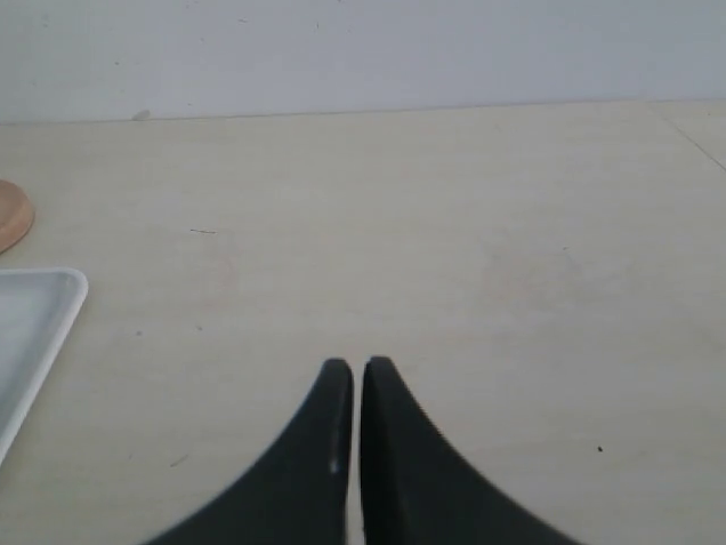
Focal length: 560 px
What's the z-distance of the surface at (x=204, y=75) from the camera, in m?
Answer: 0.631 metres
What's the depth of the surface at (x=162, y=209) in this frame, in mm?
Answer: 506 millimetres
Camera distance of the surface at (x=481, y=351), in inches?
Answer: 14.2 inches
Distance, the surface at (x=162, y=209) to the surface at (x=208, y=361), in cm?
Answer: 20.3 centimetres
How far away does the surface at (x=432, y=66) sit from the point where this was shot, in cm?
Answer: 63.7 centimetres
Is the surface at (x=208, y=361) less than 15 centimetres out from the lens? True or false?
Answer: False
